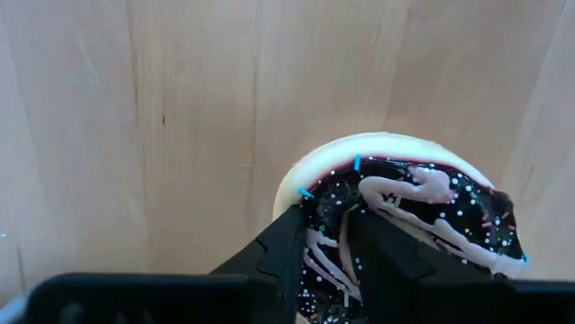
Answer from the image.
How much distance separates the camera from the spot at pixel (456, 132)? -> From the lens, the spot at pixel (456, 132) is about 0.100m away.
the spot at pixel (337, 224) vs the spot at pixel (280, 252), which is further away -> Between the spot at pixel (337, 224) and the spot at pixel (280, 252), the greater distance from the camera belongs to the spot at pixel (337, 224).
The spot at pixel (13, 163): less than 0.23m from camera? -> yes
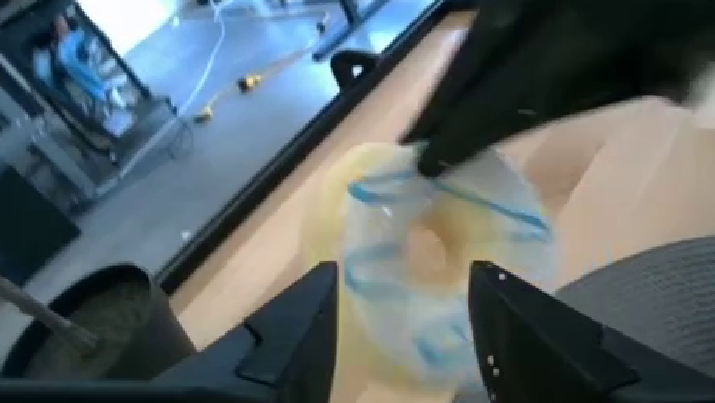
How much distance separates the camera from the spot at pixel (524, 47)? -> From the lens, the spot at pixel (524, 47) is about 0.138m away.
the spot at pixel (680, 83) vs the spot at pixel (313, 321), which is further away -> Between the spot at pixel (680, 83) and the spot at pixel (313, 321), the greater distance from the camera belongs to the spot at pixel (680, 83).
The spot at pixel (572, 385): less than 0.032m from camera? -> no
